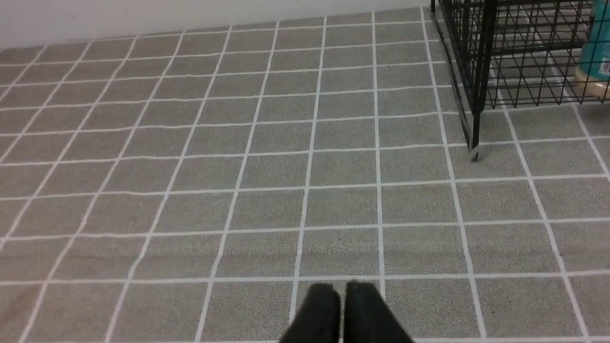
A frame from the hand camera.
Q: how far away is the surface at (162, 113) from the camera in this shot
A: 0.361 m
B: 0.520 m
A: B: 0.520 m
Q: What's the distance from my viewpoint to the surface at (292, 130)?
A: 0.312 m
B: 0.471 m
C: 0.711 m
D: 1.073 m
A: B: 0.471 m
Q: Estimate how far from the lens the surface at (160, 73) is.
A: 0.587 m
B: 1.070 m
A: A: 0.587 m
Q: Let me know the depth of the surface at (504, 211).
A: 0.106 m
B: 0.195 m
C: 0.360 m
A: C: 0.360 m
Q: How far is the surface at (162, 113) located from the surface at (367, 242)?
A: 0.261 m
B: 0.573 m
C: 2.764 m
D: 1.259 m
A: A: 0.261 m
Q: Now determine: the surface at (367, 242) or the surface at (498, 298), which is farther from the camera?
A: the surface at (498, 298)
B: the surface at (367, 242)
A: B: the surface at (367, 242)
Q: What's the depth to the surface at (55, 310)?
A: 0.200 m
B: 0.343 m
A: B: 0.343 m
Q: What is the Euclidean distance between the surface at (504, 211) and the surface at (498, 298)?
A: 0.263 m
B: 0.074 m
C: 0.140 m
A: B: 0.074 m
